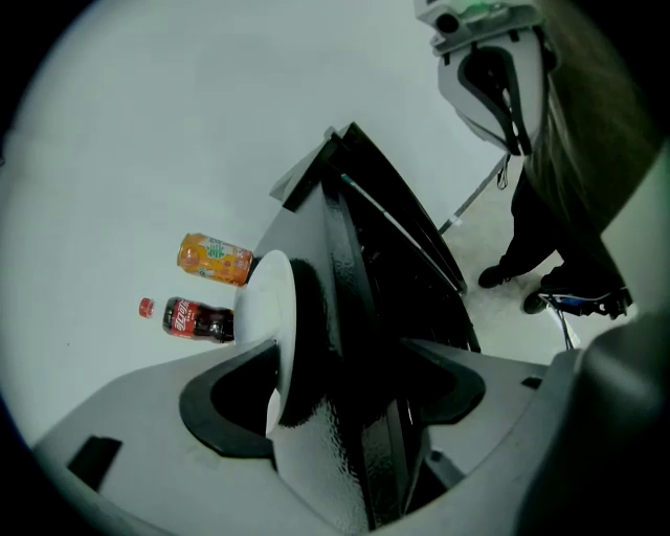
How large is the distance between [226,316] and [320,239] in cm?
22.2

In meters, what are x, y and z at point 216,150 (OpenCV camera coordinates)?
(-0.358, -0.340, 0.330)

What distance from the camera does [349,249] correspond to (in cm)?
11.6

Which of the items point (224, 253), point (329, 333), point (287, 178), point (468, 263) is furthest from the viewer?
point (468, 263)

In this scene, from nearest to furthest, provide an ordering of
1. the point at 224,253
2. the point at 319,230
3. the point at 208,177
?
the point at 319,230 → the point at 224,253 → the point at 208,177

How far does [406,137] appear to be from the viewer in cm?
47.9

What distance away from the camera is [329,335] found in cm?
8.3

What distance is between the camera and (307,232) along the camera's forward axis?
12.9 cm

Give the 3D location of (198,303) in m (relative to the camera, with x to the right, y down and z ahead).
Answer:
(-0.222, 0.058, 0.199)

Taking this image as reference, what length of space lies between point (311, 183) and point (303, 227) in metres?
0.057

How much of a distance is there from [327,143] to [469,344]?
1028 mm

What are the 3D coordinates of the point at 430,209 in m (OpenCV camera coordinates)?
(0.509, -0.313, 0.777)

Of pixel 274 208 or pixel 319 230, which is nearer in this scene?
pixel 319 230

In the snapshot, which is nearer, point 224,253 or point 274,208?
point 224,253

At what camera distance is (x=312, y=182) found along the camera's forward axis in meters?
0.155

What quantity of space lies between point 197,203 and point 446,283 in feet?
3.118

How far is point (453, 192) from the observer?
0.739 metres

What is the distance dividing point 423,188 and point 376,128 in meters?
0.379

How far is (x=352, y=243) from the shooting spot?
0.399ft

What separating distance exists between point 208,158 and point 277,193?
24.9 cm

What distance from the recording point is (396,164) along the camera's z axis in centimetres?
54.7

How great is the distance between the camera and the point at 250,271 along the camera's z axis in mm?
230

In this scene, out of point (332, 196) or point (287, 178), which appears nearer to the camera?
point (332, 196)
